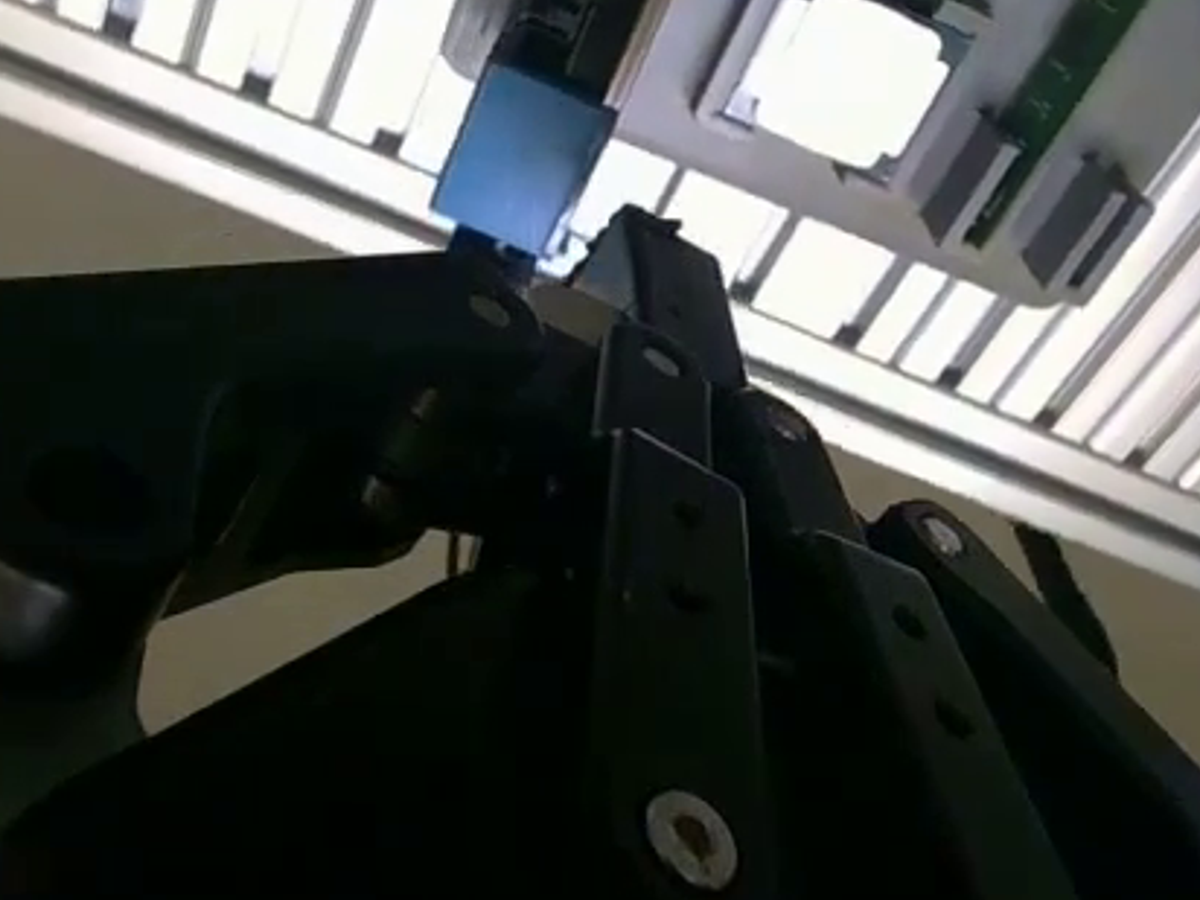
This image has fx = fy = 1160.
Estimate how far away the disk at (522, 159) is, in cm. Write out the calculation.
Actual span ≈ 2.6 cm
Edges: (489, 238), (555, 82)
Span in the image = √((555 − 489)² + (238 − 82)²) = 169 px
Distance = focal length × actual span / span in the image = 1160 × 2.6 / 169 = 17.8 cm
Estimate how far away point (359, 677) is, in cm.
7.6
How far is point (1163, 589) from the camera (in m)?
0.447
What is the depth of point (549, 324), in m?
0.128
